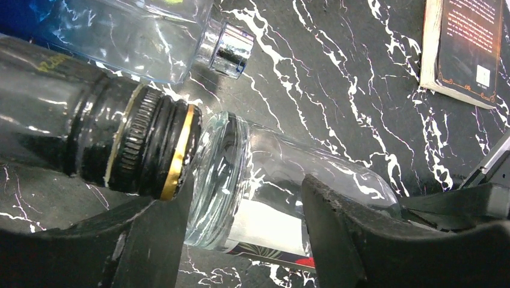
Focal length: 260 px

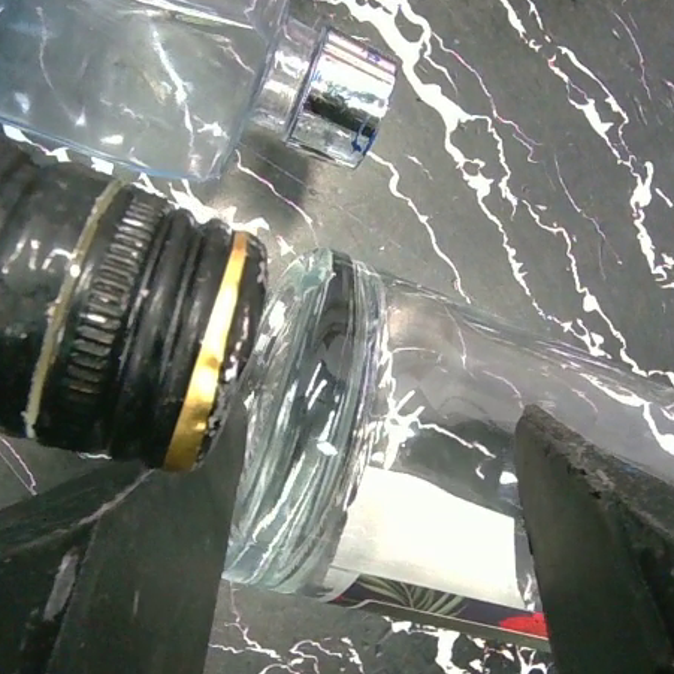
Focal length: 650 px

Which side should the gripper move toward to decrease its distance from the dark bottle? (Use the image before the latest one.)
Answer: left
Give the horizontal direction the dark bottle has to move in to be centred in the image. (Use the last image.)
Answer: right
